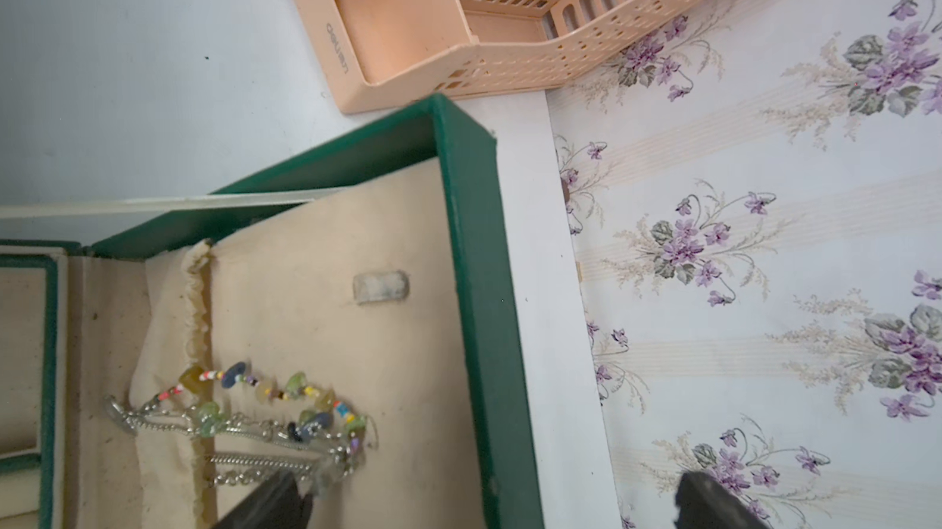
- What's the distance from the claw tips to the peach file organizer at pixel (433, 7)? (in centimeters) Reply in plain English.
- Straight-line range from the fingertips to the peach file organizer: 28.9 cm.
